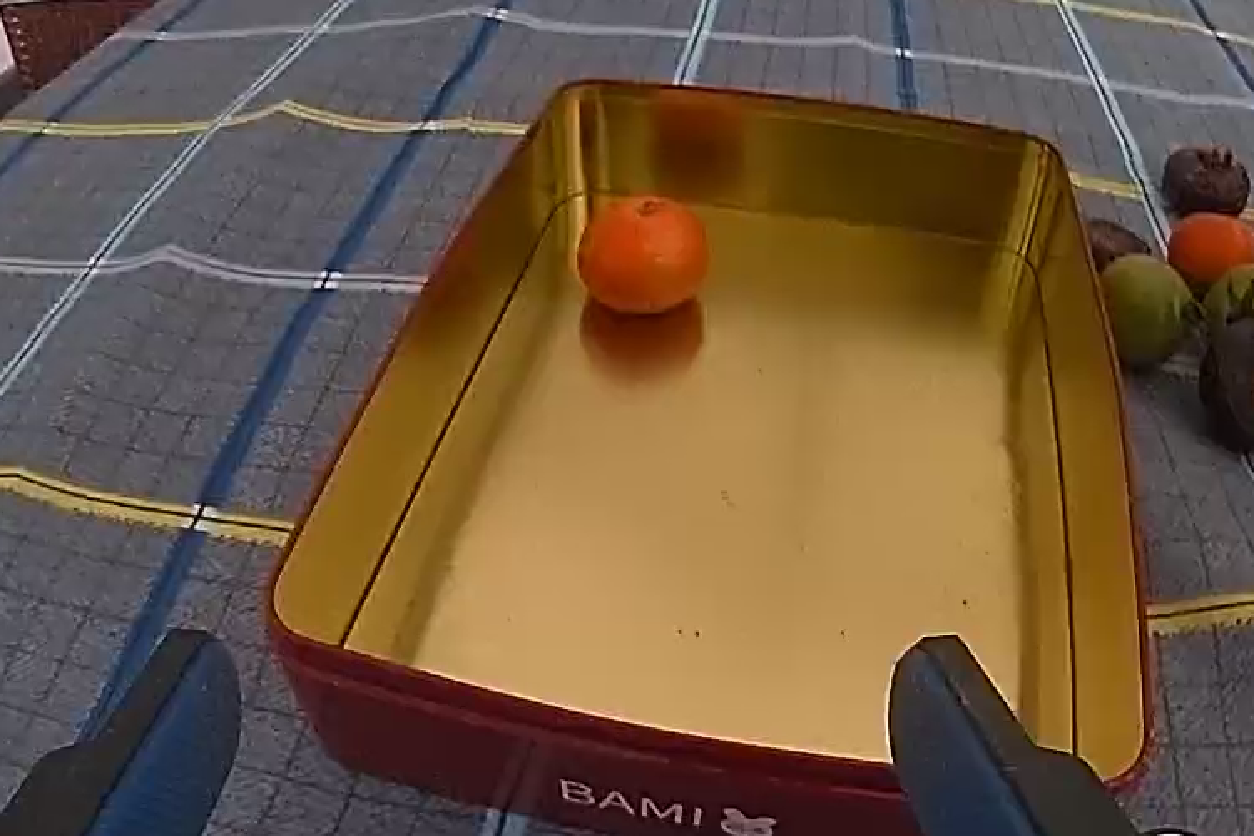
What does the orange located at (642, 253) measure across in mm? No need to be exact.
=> 41 mm.
